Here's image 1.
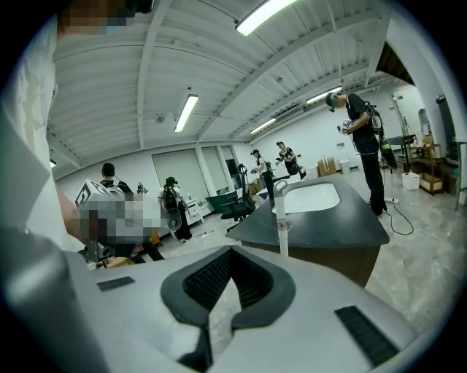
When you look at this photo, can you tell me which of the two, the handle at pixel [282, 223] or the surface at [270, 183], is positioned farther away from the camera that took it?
The surface at [270, 183]
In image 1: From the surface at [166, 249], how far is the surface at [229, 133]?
Around 4.4 meters
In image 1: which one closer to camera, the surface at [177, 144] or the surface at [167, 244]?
The surface at [167, 244]
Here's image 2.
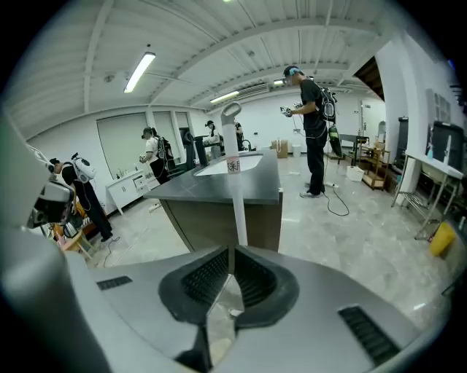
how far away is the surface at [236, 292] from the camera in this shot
Around 0.6 meters
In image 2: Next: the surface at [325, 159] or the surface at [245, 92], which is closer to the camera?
The surface at [325, 159]
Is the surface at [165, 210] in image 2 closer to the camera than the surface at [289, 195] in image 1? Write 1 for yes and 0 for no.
1
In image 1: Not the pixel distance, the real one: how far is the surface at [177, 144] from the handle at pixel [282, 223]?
Around 4.0 meters
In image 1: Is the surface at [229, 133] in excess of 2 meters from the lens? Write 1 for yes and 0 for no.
1
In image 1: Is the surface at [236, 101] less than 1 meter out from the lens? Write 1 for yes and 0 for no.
0
